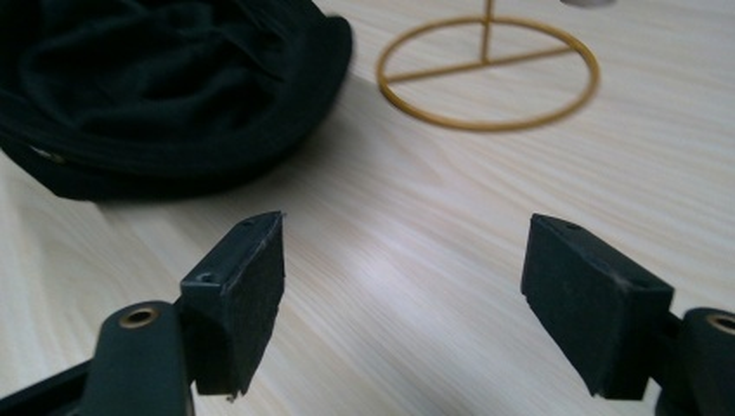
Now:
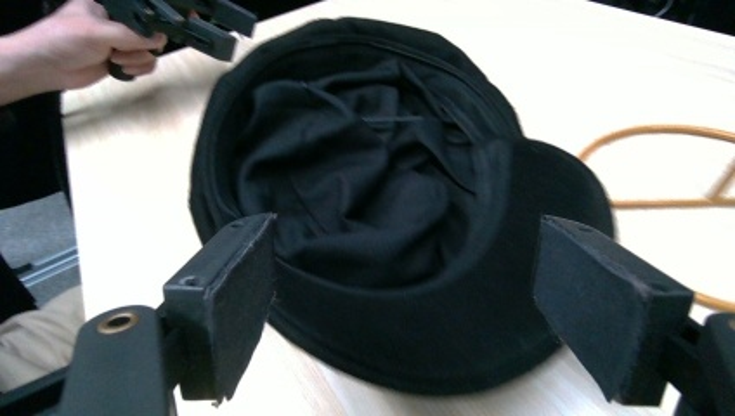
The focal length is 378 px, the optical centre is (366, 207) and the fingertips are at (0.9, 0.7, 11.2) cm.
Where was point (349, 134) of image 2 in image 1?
[146, 28]
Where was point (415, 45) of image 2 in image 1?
out of view
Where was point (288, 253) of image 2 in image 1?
[76, 124]
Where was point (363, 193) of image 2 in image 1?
[167, 85]
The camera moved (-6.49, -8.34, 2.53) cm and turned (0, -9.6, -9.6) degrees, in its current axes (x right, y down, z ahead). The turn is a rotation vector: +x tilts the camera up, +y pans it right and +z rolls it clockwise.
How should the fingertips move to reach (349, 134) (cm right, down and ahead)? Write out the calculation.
Match in image 1: (146, 28)
Lens distortion: small
With the camera's turn undone = (146, 28) rotated by (0, 9.6, 9.6) degrees = (253, 14)
Shift in y = 14 - 134 = -120 px
Pixels from centre = 14 - 207 = -193 px
Depth = (focal length × move down - pixels from centre × move ahead) / shift = (378 × (-8.34) - (-193) × 2.53) / (-120) = (-3152.52 - (-488.29)) / (-120) = -2664.23 / (-120) = 22.2 cm
Right of the camera = (x - centre x) × depth / focal length = (349 - 366) × 22.2 / 378 = -1.0 cm
Down from the camera = (y - centre y) × depth / focal length = (134 - 207) × 22.2 / 378 = -4.3 cm
From the fingertips = (right, down, depth) - fingertips = (-1.0, -4.3, 22.2) - (0.9, 0.7, 11.2) = (-1.9, -5.0, 11.0) cm
Is that point where the fingertips would close? no
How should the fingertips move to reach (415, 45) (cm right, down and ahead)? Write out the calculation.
Match in image 1: out of view, so can't triangulate
Depth ≈ 28.3 cm
Right of the camera = (x - centre x) × depth / focal length = (415 - 366) × 28.3 / 378 = 3.7 cm
Down from the camera = (y - centre y) × depth / focal length = (45 - 207) × 28.3 / 378 = -12.1 cm
From the fingertips = (right, down, depth) - fingertips = (3.7, -12.1, 28.3) - (0.9, 0.7, 11.2) = (2.8, -12.8, 17.1) cm
Is that point where the fingertips would close? no
